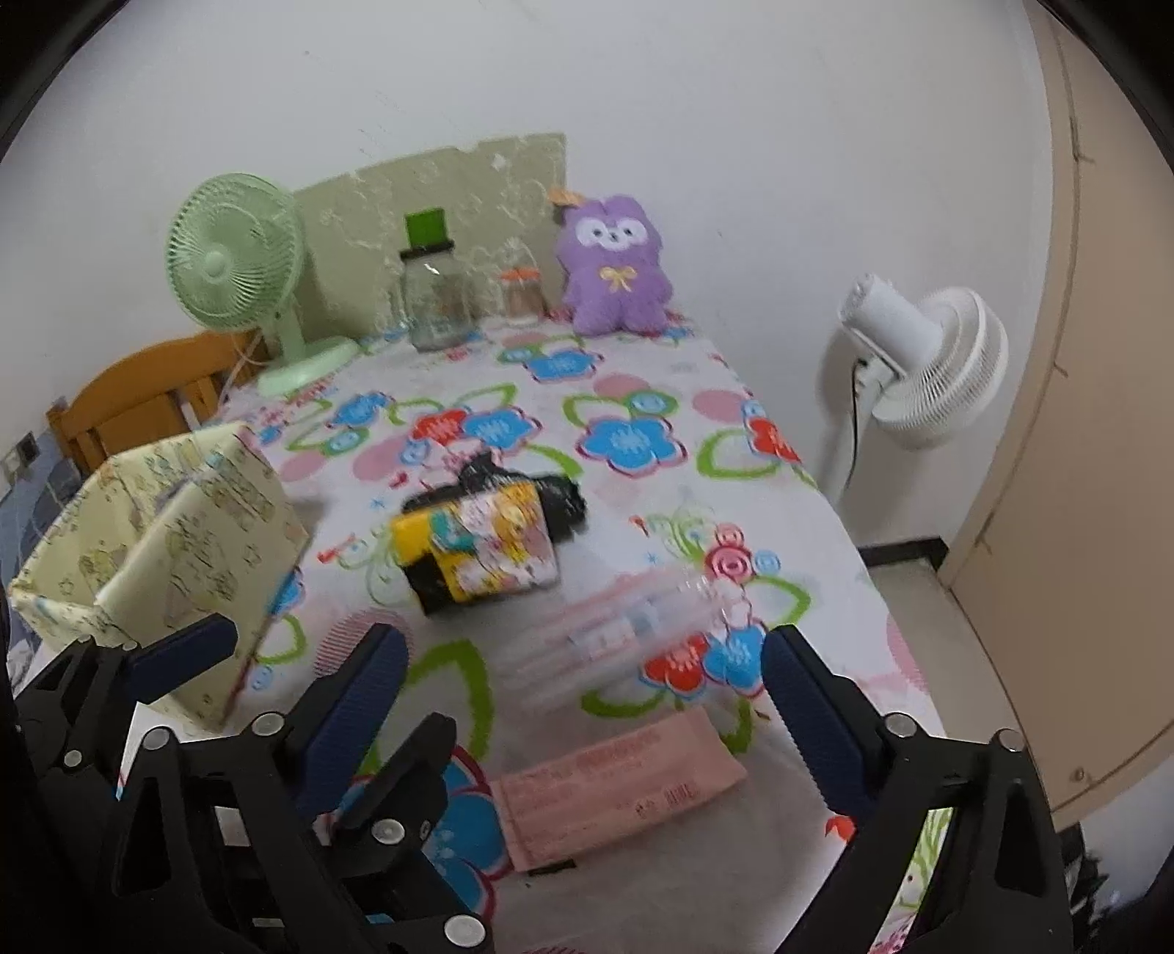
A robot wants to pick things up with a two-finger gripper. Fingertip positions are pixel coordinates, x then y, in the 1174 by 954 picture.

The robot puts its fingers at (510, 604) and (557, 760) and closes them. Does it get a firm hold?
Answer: No

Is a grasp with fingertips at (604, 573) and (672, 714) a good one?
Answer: Yes

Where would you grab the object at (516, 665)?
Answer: [[588, 578], [666, 718]]

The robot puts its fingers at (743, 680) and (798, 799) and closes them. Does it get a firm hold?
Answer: No

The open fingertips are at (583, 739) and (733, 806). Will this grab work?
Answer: No

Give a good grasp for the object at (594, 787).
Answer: [[589, 726], [652, 857]]

